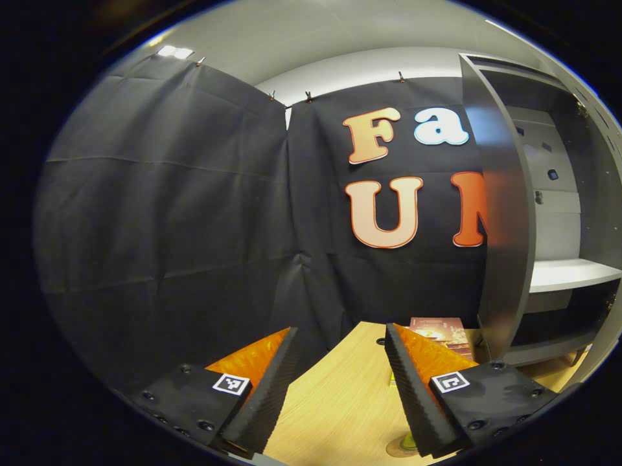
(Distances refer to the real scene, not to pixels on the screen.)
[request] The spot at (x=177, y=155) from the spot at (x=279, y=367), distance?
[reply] Around 26.9 inches, point to point.
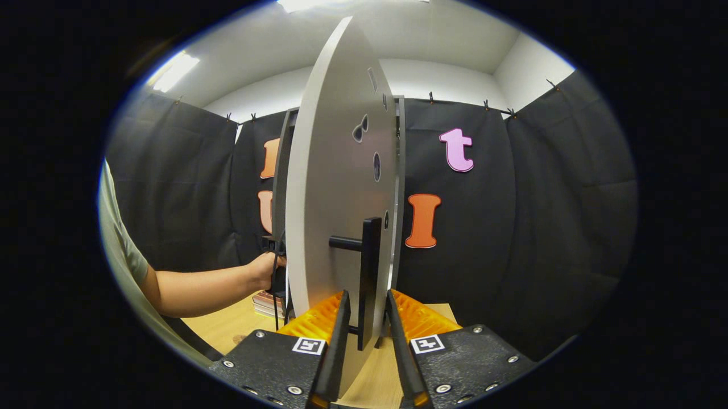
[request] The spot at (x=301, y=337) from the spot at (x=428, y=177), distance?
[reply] Around 30.4 inches, point to point.
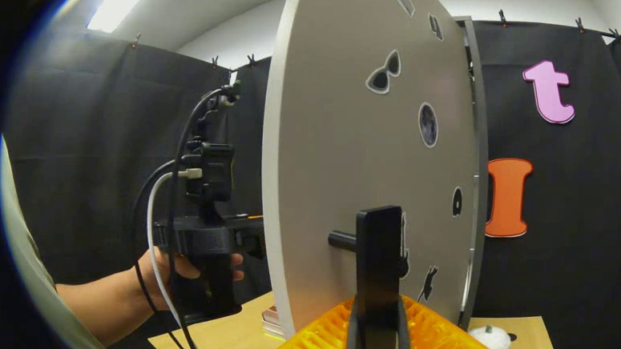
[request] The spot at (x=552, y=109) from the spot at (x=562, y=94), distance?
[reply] Around 3.0 inches, point to point.
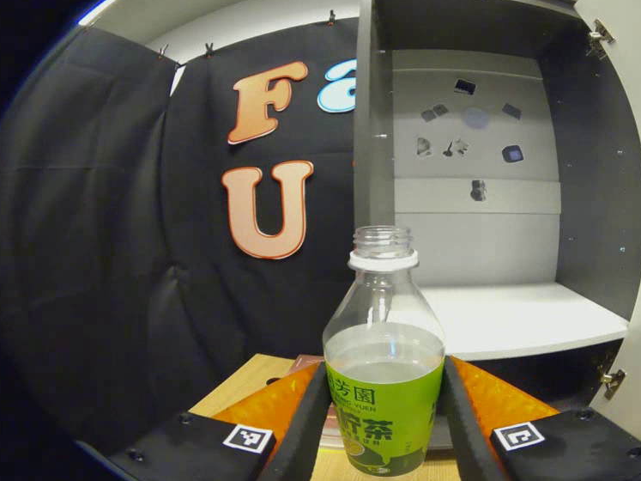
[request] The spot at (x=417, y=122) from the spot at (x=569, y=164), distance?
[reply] Around 12.7 inches, point to point.
